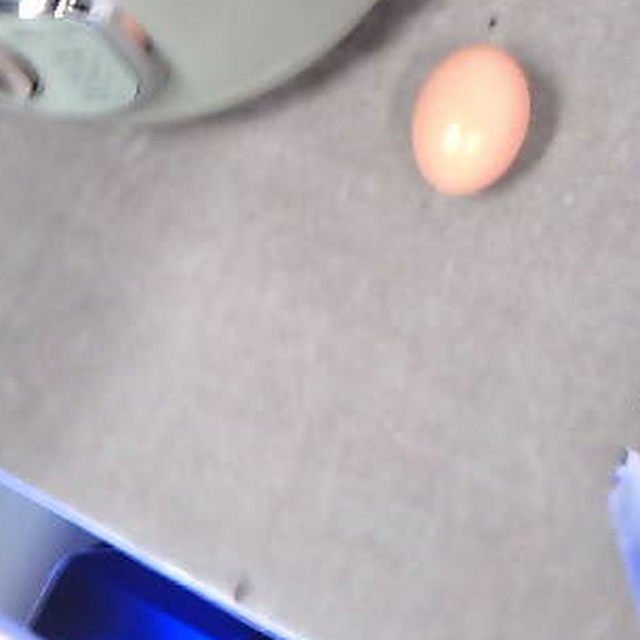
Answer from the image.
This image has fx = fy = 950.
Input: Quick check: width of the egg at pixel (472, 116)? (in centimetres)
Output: Roughly 4.4cm.
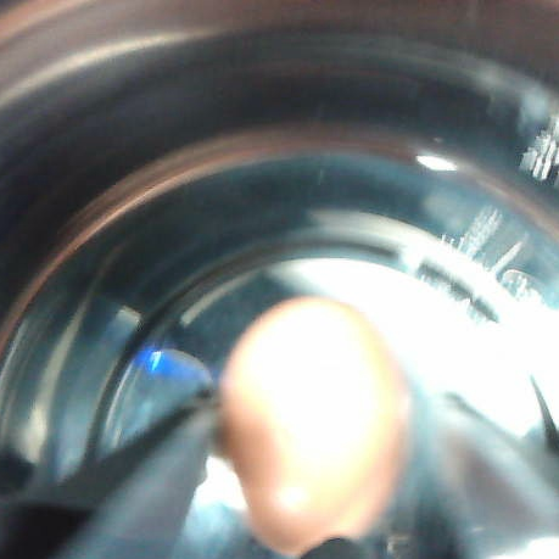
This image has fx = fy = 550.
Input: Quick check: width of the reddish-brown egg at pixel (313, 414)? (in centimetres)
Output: Roughly 4.6cm.
